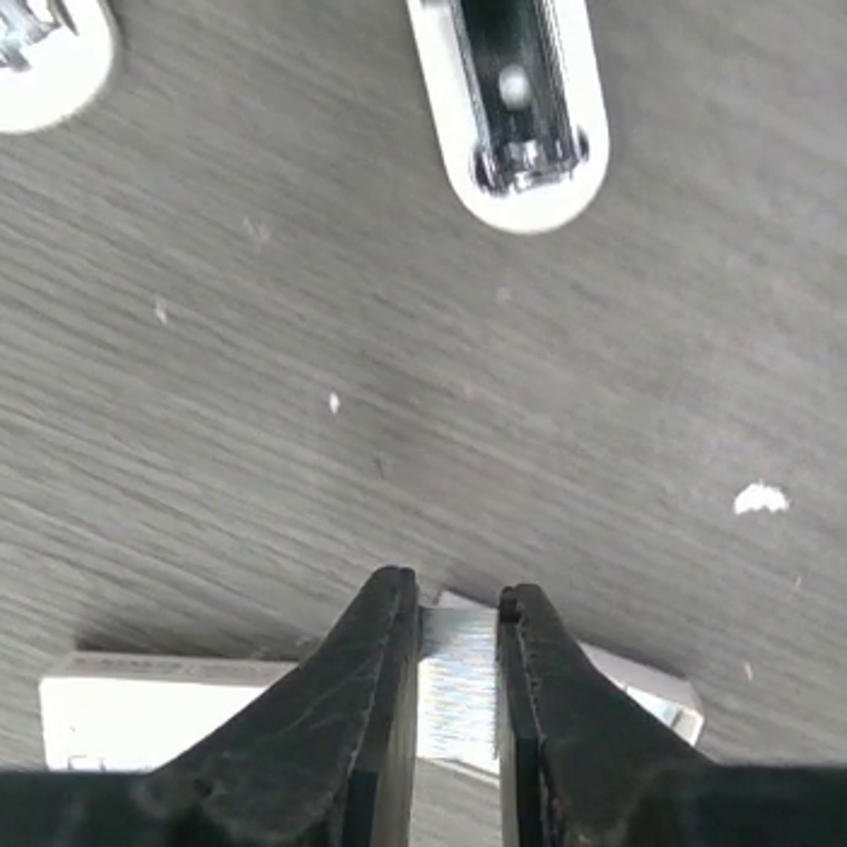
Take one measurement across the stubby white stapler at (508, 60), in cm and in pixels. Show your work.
Real size ~ 2.6 cm
Edges: (424, 72), (591, 49)
Apparent size = sqrt((591 - 424)**2 + (72 - 49)**2) = 169 px
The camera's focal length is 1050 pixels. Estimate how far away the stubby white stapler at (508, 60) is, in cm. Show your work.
Depth = focal length * real size / apparent size = 1050 * 2.6 / 169 = 16.2 cm
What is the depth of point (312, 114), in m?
0.176
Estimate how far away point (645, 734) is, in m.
0.089
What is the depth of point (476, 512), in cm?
20.1
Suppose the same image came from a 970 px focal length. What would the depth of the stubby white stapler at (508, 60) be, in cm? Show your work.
Depth = focal length * real size / apparent size = 970 * 2.6 / 169 = 14.9 cm
